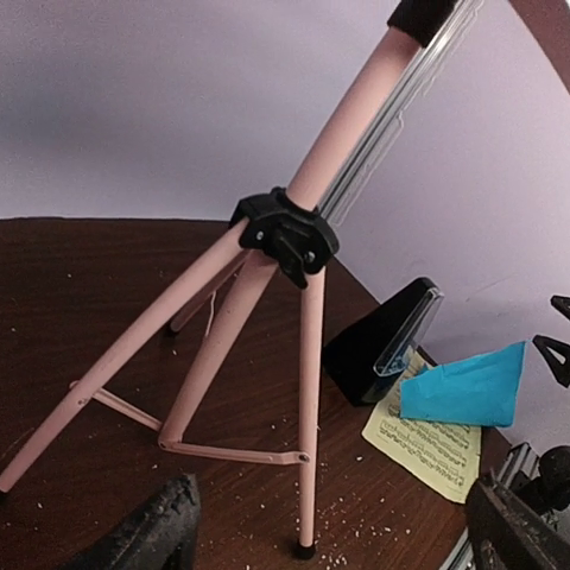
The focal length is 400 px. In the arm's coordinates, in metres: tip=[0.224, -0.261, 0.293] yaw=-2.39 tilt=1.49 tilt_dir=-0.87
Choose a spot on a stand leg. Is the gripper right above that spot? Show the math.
Stand leg: pixel (311, 315)
Where the gripper would land: below the picture
Gap right in the picture ≈ 0.008 m
Gap up in the picture ≈ 0.145 m
Picture right, in the arm's axes = (cos(yaw), sin(yaw)) = (cos(-2.39), sin(-2.39)) = (-0.731, -0.683)
Picture up, in the arm's axes = (-sin(yaw), cos(yaw)) = (0.683, -0.731)
Move = gap right * picture right + gap up * picture up = 0.008 * (-0.731, -0.683) + 0.145 * (0.683, -0.731) = (0.093, -0.111) m
New position = tip + move = (0.224, -0.261) + (0.093, -0.111) = (0.317, -0.372) m
Length of the move = sqrt(0.093^2 + (-0.111)^2) = 0.145 m
Lined up (within 0.02 m)? 0.145 >= 0.02, so no
